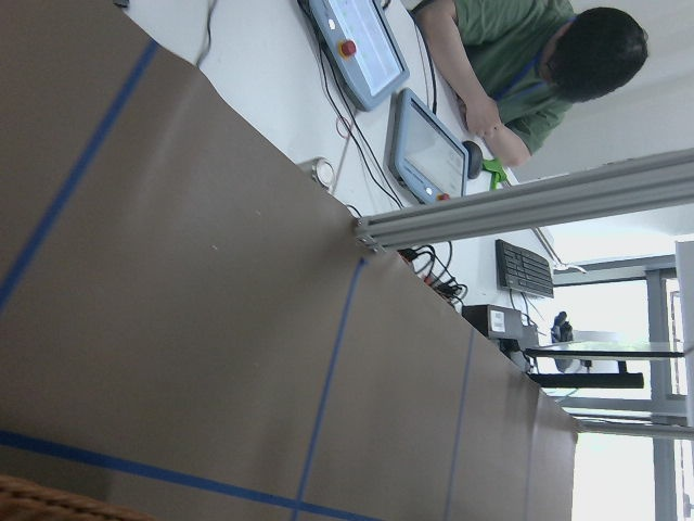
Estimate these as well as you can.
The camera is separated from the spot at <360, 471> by 655 millimeters.
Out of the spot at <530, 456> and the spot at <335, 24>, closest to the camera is the spot at <335, 24>.
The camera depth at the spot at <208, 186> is 502 millimeters.
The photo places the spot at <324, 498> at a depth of 595 millimeters.
